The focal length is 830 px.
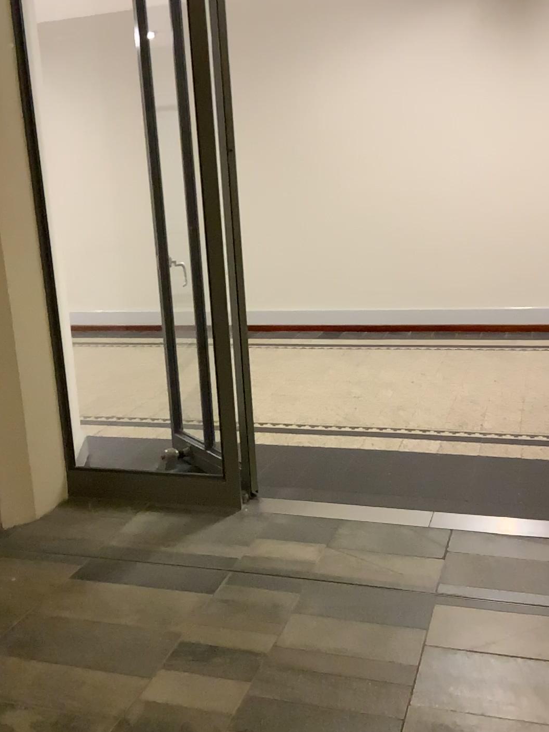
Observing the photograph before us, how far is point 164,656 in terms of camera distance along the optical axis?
2627 mm

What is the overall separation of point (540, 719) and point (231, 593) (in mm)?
1131

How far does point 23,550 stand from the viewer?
135 inches

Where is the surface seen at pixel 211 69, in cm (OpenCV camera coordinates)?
(-26, -121, 336)

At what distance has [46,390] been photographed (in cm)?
378

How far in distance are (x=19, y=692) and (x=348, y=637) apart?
1.01 m

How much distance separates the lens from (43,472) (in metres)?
3.79

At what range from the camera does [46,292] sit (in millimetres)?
3758

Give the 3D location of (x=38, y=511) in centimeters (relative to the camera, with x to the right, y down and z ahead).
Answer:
(-106, 66, 377)

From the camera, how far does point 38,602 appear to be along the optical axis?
3.00 metres

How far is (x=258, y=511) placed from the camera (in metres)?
3.71

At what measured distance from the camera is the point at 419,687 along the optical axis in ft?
7.87

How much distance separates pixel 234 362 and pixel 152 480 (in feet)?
2.51

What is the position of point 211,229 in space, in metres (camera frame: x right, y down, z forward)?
(-0.26, -0.57, 3.45)

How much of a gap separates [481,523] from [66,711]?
5.91 ft

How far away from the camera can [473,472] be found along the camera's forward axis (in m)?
3.97
